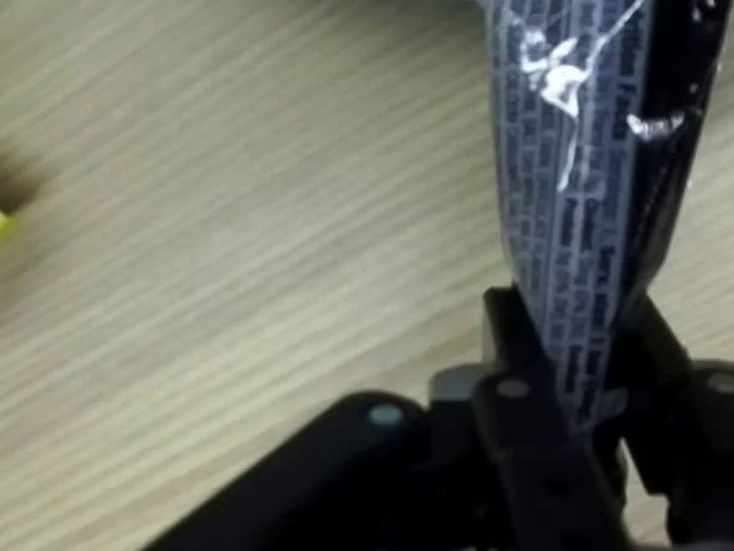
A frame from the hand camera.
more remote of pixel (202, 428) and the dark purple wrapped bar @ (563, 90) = pixel (202, 428)
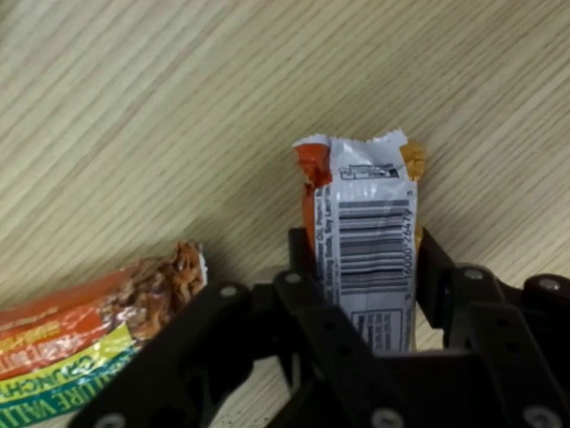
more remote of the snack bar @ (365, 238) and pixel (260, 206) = pixel (260, 206)
